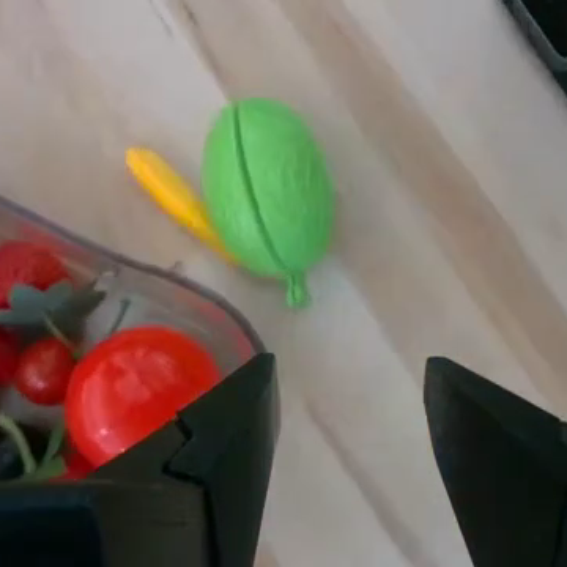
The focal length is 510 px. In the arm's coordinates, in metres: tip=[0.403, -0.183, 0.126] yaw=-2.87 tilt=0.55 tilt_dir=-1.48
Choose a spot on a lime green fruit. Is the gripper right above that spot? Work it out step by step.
Lime green fruit: at (266, 186)
Going straight down, the gripper lands at: (301, 383)
Gap right in the picture ≈ -0.017 m
Gap up in the picture ≈ 0.067 m
Picture right, in the arm's axes = (cos(yaw), sin(yaw)) = (cos(-2.87), sin(-2.87)) = (-0.963, -0.268)
Picture up, in the arm's axes = (-sin(yaw), cos(yaw)) = (0.268, -0.963)
Move = gap right · picture right + gap up · picture up = -0.017 · (-0.963, -0.268) + 0.067 · (0.268, -0.963) = (0.034, -0.060) m
Target = tip + move = (0.403, -0.183) + (0.034, -0.060) = (0.437, -0.243) m
Length of the move = √(0.034² + (-0.060)²) = 0.069 m
Lined up (within 0.02 m)? 0.069 ≥ 0.02, so no
